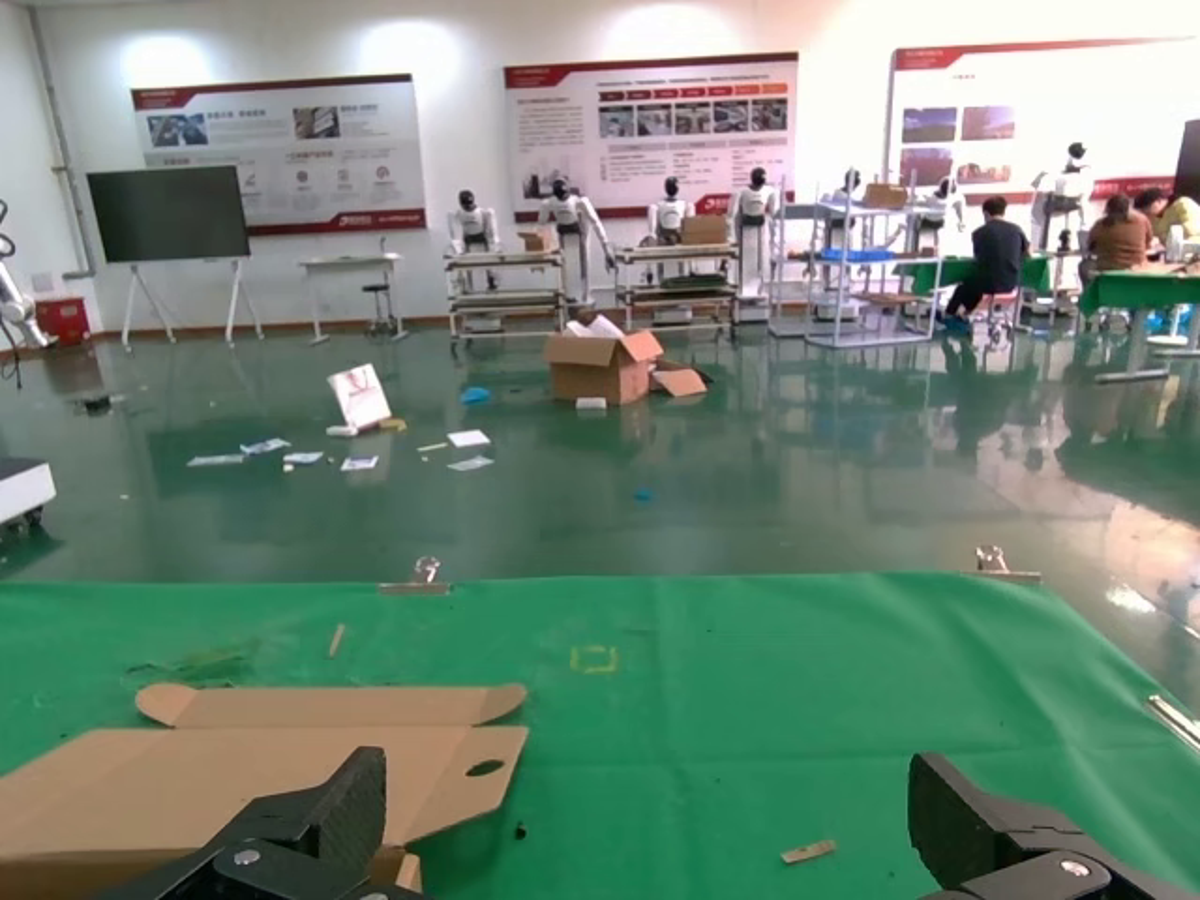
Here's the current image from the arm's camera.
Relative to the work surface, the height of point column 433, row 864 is 0.0 inches.
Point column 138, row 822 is 1.4 inches above the work surface.
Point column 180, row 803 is 1.2 inches above the work surface.
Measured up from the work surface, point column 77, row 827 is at 1.6 inches.
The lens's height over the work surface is 13.6 inches.
